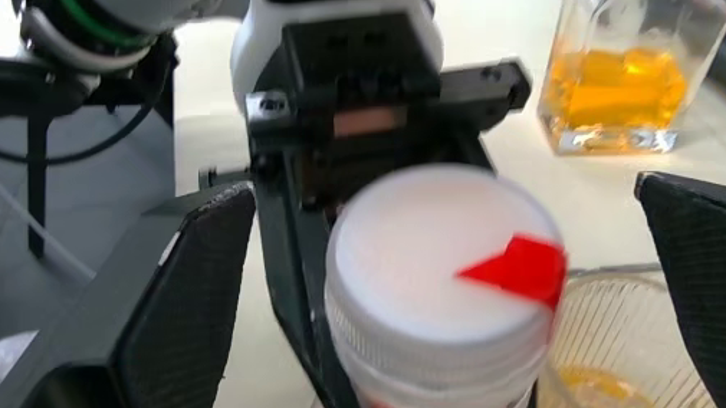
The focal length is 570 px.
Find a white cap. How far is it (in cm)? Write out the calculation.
Location: (433, 344)
Edges: (327, 277), (535, 301)
Apparent size = √((535 − 327)² + (301 − 277)²) = 209 px
Actual size ≈ 3.0 cm
Depth = focal length × actual size ÷ apparent size = 570 × 3.0 ÷ 209 = 8.2 cm
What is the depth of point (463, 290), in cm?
8.2
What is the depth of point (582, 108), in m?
0.392
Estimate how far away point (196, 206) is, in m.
0.082
